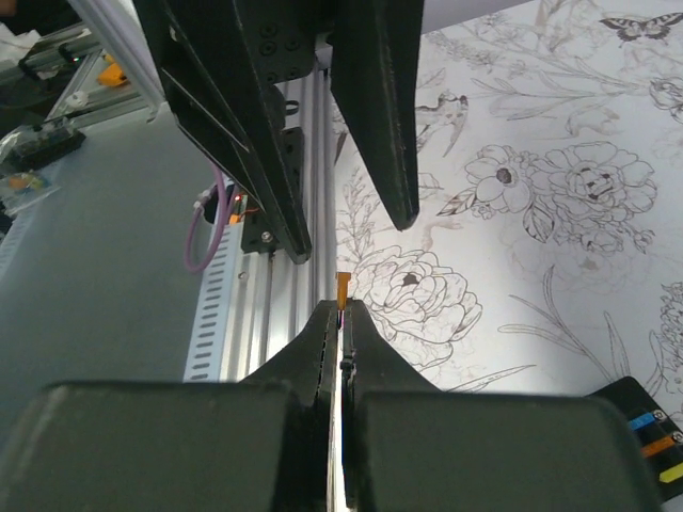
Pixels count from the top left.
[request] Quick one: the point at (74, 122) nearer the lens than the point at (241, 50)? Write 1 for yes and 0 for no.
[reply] 0
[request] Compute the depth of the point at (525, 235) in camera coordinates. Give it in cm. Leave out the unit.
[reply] 39.2
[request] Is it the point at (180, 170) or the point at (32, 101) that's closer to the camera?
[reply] point at (180, 170)
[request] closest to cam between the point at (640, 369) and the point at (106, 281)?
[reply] point at (640, 369)
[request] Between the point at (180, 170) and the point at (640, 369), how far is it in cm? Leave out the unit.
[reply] 58.9
